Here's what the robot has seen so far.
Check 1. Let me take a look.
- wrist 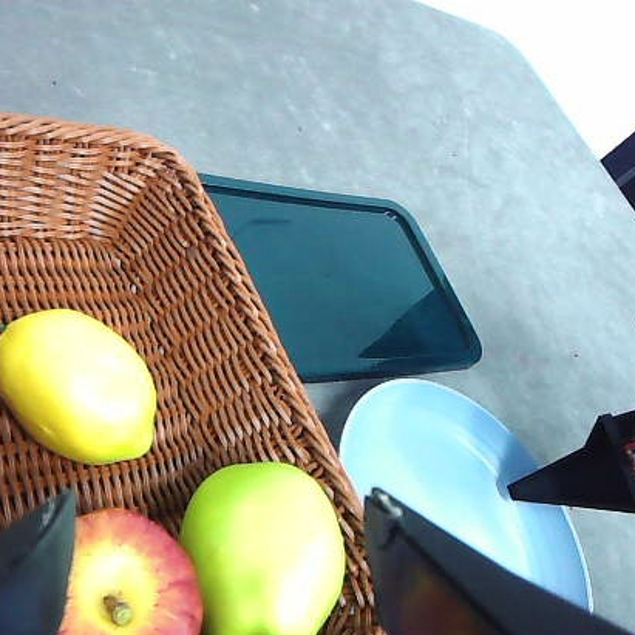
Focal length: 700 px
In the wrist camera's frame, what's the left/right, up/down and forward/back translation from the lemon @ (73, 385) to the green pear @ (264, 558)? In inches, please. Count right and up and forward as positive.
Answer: (3.0, -2.5, -0.9)
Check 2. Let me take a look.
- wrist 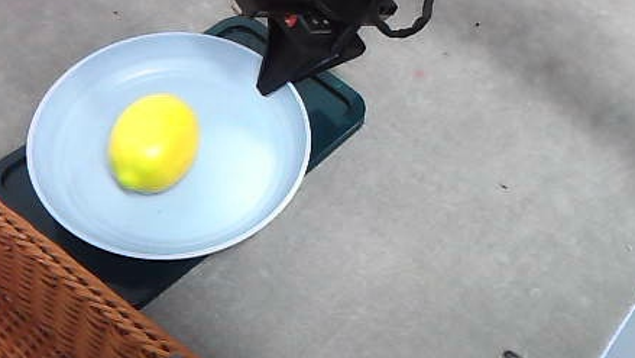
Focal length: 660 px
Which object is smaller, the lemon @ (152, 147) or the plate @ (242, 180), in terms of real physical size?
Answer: lemon
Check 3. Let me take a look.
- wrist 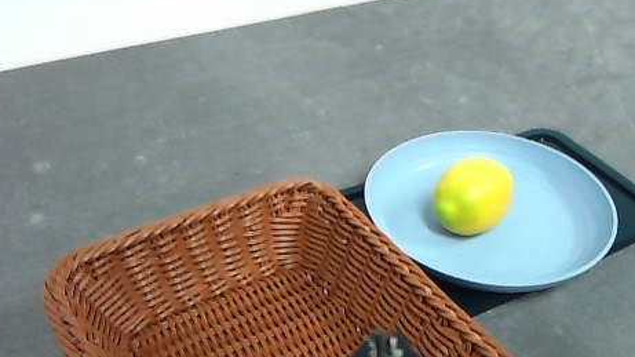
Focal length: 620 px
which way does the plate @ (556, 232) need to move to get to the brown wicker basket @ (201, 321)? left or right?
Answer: left
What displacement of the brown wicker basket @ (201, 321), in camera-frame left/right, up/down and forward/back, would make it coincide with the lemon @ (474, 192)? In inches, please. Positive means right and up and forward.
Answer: (7.4, 3.5, 2.4)
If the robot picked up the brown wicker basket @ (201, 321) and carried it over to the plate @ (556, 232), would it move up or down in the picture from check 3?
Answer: up
